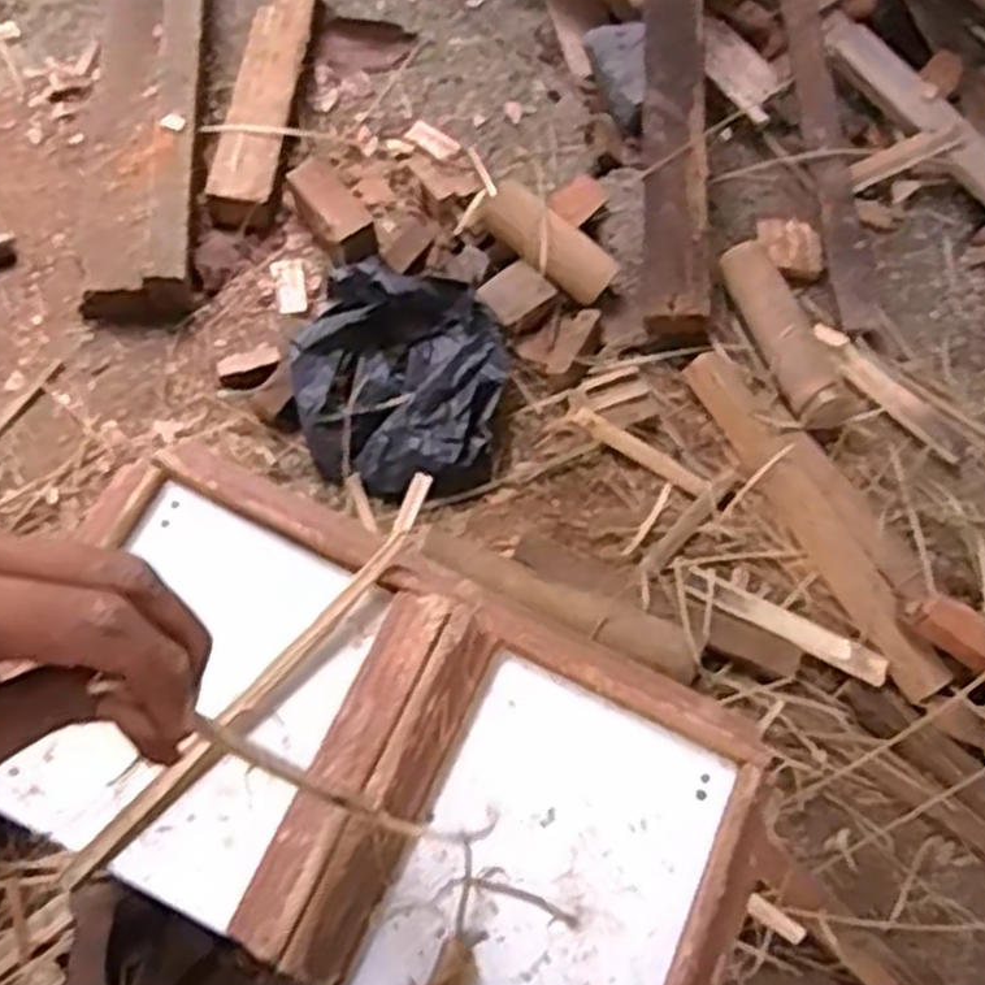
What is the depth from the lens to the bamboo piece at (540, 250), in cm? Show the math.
Edges: (486, 197), (606, 291)
Physical size parallel to the image plane ≈ 14.1 cm
Size in the image = √((606 − 486)² + (291 − 197)²) = 152 px
Focal length ≈ 1040 px
Distance = focal length × physical size ÷ size in the image = 1040 × 14.1 ÷ 152 = 96.5 cm
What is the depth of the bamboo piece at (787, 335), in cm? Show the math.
Edges: (734, 246), (836, 428)
Physical size parallel to the image plane ≈ 19.4 cm
Size in the image = √((836 − 734)² + (428 − 246)²) = 209 px
Distance = focal length × physical size ÷ size in the image = 1040 × 19.4 ÷ 209 = 96.5 cm
